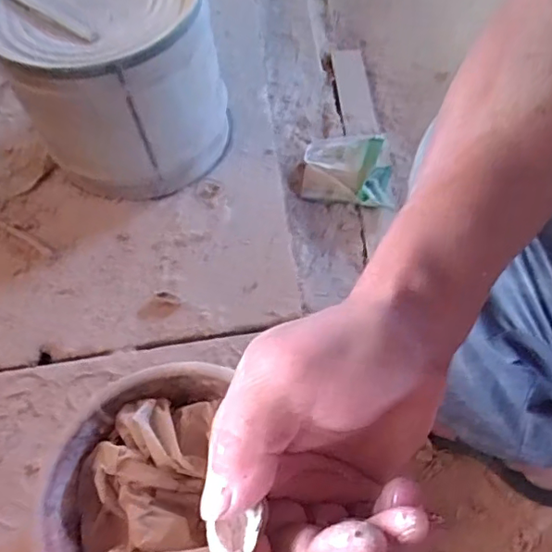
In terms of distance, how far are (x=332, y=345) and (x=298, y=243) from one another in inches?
26.81

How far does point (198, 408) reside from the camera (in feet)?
1.720

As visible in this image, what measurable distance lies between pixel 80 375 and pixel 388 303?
1.948 ft

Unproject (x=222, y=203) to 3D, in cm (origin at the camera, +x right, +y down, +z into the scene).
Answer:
(-7.3, -9.7, 85.3)

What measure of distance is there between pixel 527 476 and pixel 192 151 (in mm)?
624

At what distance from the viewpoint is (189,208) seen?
84.8cm

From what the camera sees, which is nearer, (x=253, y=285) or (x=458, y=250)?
(x=458, y=250)

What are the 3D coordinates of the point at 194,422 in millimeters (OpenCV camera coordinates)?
(-75, 140, 521)

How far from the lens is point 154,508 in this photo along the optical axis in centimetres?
47.8

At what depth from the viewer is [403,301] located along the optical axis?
0.742 feet

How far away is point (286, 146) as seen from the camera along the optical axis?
0.978m

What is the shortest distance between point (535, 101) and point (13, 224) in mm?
770

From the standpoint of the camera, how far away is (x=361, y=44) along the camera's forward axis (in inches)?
42.79

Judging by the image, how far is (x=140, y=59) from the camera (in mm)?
698

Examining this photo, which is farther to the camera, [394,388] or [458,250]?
[458,250]

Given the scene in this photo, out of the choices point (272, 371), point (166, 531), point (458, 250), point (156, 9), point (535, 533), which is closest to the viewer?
point (272, 371)

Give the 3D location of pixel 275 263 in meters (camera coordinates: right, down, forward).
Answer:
(0.003, -0.011, 0.808)

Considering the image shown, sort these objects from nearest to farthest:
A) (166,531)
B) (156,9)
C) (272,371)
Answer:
(272,371)
(166,531)
(156,9)

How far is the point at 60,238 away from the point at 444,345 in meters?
0.713

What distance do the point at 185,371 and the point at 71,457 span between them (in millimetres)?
123

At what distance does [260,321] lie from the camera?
75.4 centimetres

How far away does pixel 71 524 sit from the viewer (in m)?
0.497

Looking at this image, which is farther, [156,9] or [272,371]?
[156,9]
